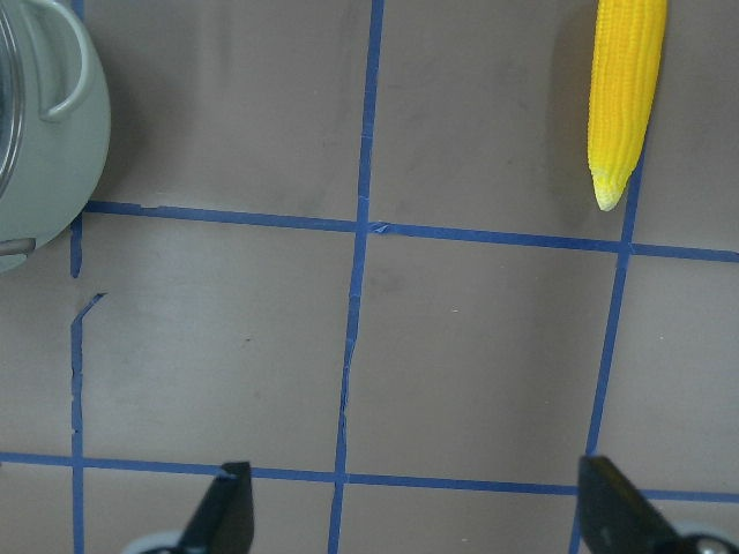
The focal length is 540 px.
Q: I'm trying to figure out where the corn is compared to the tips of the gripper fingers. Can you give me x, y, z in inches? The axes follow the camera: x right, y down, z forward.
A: 7.3, -9.8, 9.6
